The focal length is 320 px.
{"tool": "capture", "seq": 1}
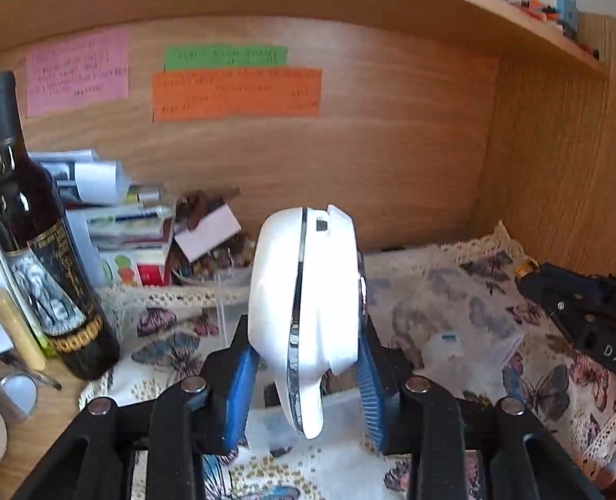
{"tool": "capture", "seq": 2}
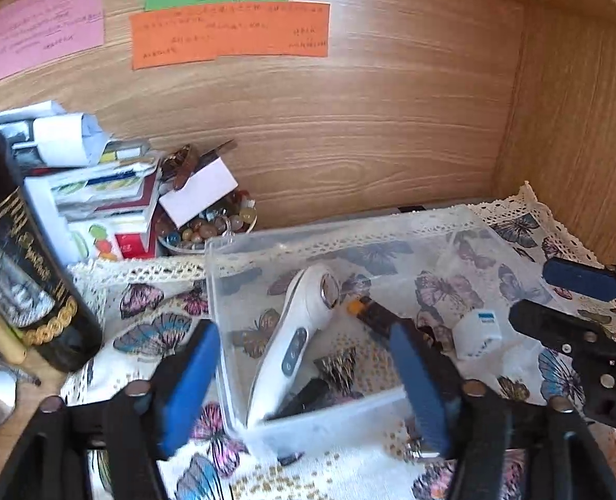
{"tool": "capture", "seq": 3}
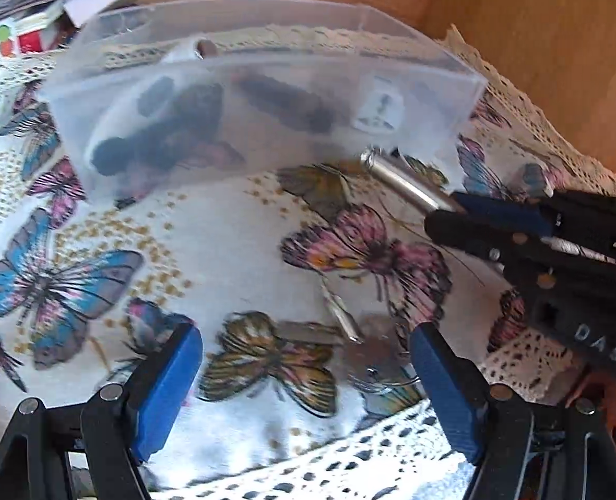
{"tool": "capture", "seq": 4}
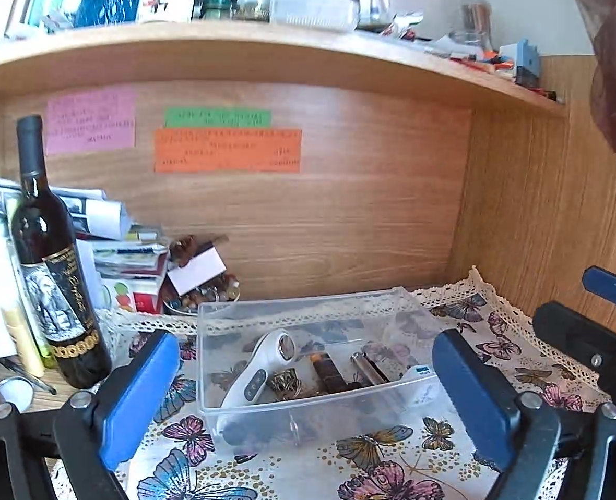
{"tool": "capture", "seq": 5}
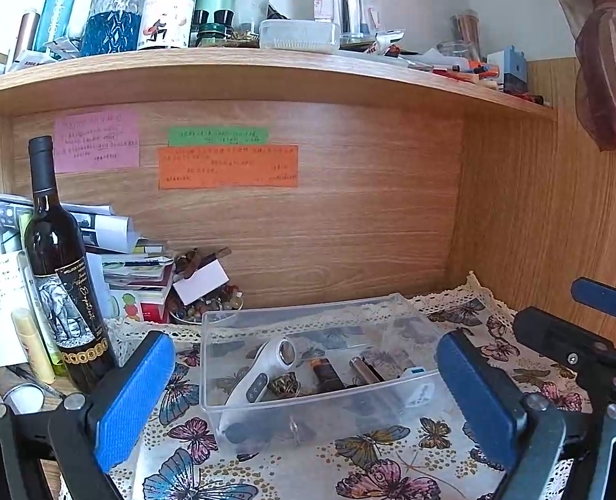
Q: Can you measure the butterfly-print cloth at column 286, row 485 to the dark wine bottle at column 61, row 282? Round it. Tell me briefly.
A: Straight line: 11 inches.
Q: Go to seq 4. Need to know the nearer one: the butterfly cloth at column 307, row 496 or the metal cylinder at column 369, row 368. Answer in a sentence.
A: It's the butterfly cloth.
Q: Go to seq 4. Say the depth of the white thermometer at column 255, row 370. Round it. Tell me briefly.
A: Approximately 12 inches.
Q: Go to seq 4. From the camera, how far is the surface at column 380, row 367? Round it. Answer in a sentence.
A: I'd estimate 14 inches.
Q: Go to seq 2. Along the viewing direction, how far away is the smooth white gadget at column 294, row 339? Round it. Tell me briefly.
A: Approximately 9 inches.
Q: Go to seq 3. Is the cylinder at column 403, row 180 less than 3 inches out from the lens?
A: No.
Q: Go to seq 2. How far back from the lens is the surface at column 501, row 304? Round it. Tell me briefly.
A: 11 inches, roughly.
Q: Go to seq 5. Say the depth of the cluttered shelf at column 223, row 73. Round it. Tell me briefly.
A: Around 10 inches.
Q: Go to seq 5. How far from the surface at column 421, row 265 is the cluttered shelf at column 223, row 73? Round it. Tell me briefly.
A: About 19 inches, straight-line.
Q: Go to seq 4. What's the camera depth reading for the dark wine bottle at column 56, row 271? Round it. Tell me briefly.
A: Depth: 9 inches.
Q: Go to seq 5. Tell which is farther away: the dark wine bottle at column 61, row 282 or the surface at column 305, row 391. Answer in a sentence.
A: The surface at column 305, row 391, it's more distant.
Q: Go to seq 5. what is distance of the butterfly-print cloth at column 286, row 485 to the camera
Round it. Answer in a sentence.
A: That's 9 inches.
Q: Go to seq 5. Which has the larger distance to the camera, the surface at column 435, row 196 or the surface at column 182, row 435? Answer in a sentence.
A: I think the surface at column 435, row 196.
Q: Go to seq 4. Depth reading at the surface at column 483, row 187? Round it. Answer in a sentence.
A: It's 19 inches away.
